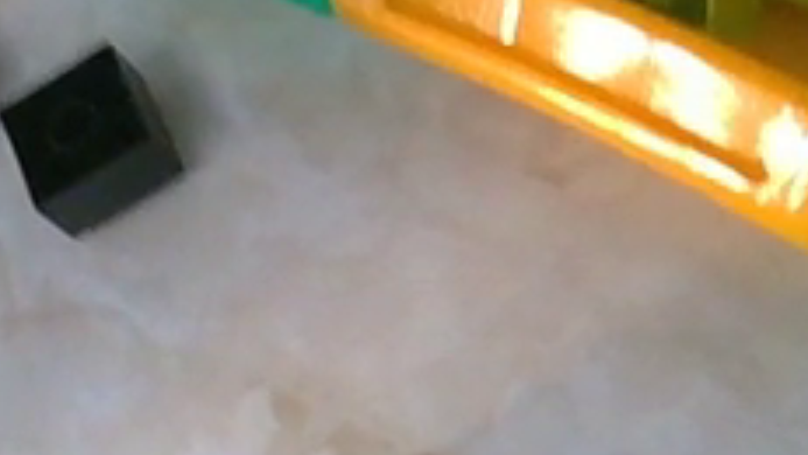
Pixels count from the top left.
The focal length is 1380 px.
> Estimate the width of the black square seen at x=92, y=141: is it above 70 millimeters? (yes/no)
no
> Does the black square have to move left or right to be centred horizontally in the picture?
right
